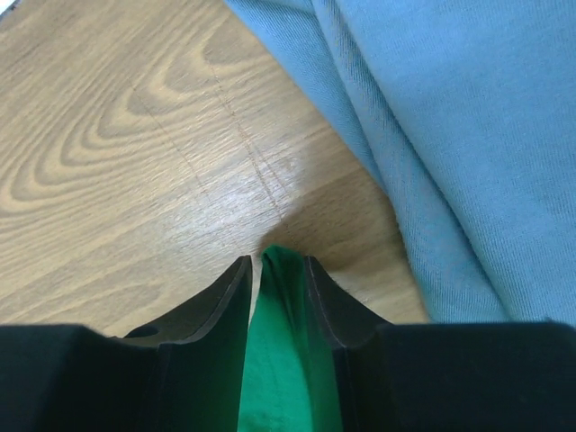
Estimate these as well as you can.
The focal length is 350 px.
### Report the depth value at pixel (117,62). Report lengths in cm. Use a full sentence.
Along the camera's viewing axis, pixel (117,62) is 14.6 cm out.

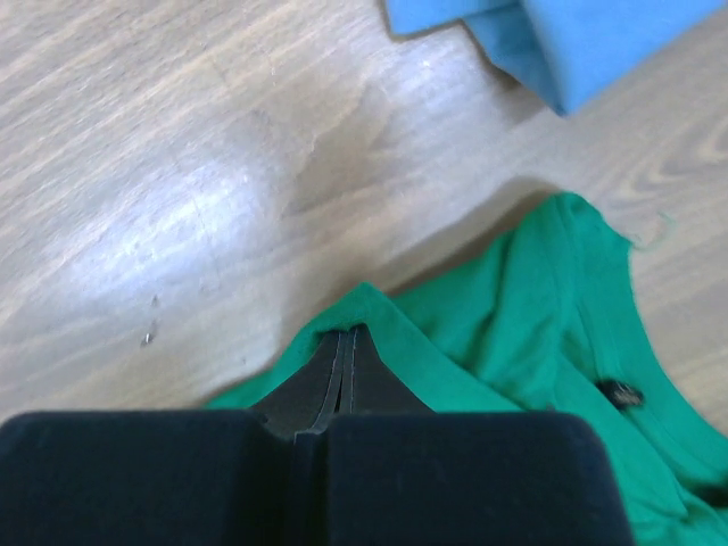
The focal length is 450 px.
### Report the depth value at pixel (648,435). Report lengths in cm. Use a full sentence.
Along the camera's viewing axis, pixel (648,435) is 19.6 cm out.

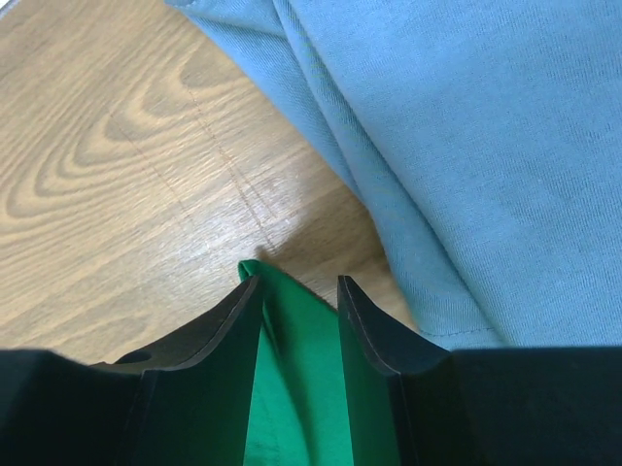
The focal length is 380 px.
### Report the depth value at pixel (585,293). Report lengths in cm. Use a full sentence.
Along the camera's viewing axis, pixel (585,293) is 11.2 cm out.

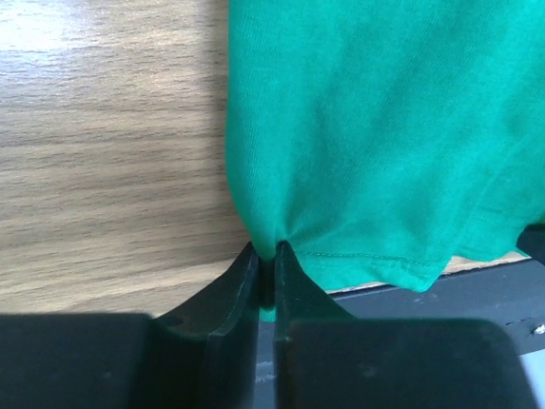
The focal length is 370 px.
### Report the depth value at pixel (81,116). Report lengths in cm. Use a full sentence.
Along the camera's viewing axis, pixel (81,116) is 10.4 cm out.

